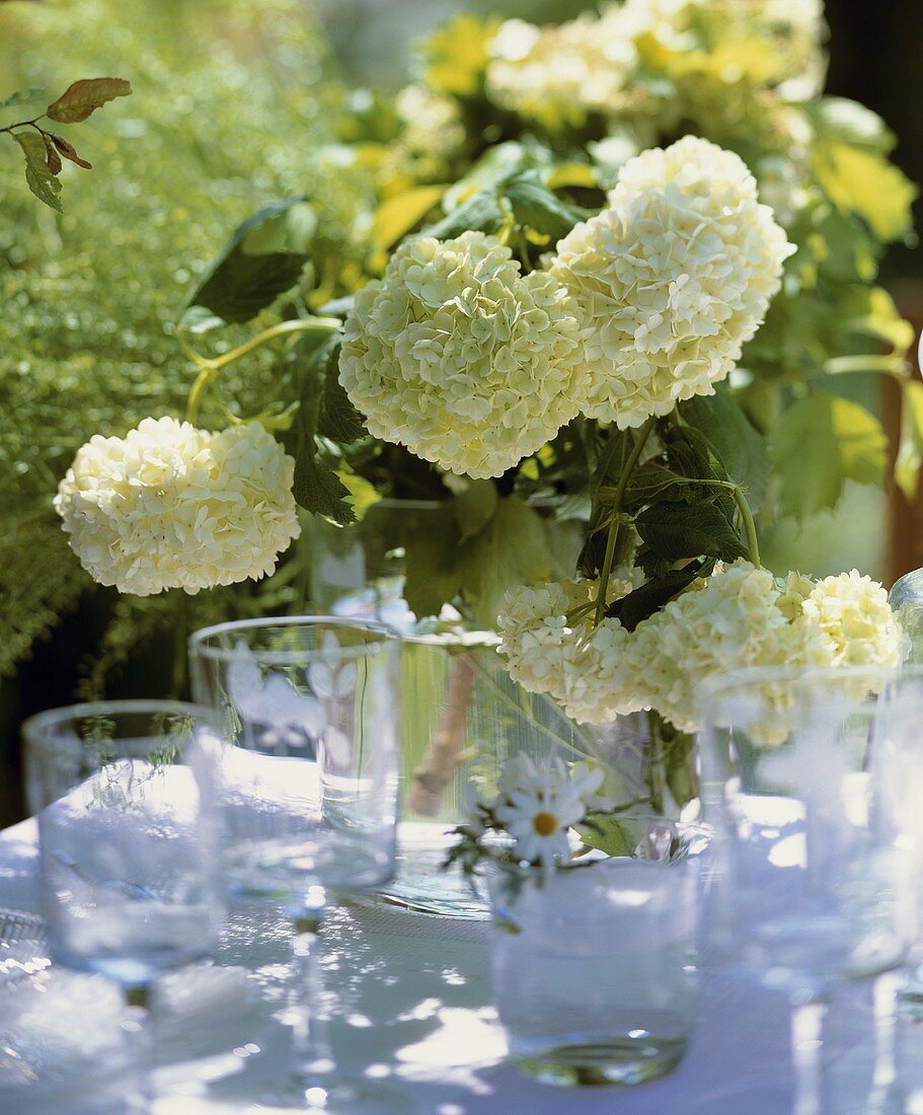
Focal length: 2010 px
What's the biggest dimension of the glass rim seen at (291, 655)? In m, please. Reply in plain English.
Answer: My estimate is 0.08 m.
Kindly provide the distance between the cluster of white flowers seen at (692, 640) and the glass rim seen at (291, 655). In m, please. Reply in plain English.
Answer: Around 0.16 m, point to point.
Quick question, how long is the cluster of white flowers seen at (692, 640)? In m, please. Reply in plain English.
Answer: I make the cluster of white flowers seen at (692, 640) about 0.15 m.
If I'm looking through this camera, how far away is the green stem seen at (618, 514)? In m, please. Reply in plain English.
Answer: Approximately 0.87 m.
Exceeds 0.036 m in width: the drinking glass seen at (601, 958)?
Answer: yep
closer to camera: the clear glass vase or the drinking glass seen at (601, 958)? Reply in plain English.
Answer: Looks like the drinking glass.
